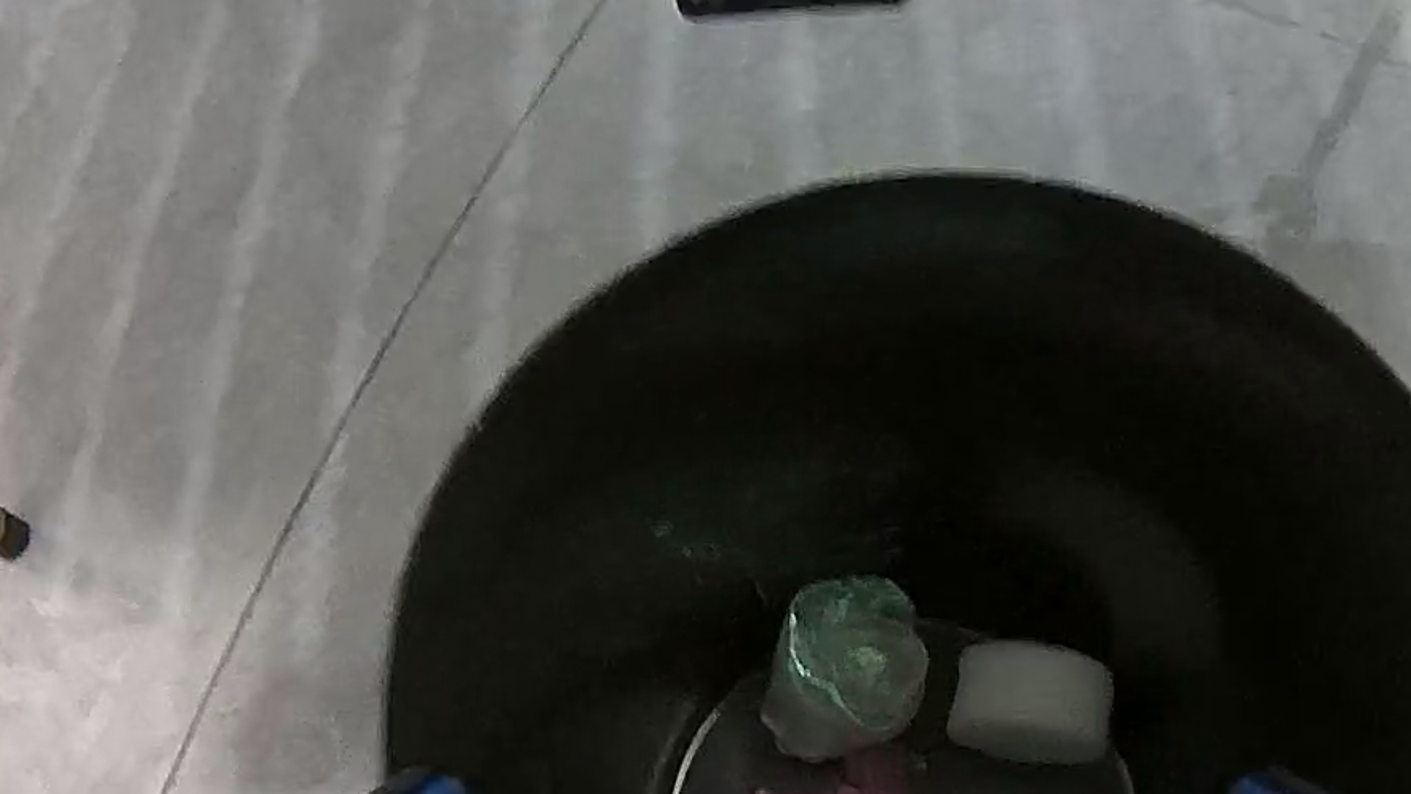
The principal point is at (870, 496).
(1) Hey, could you tell me where the green wad sits relative to the gripper camera? Give me x, y, z in cm, with the axes defined as x forward, y right, z up.
Solution: (42.2, 0.0, -6.4)
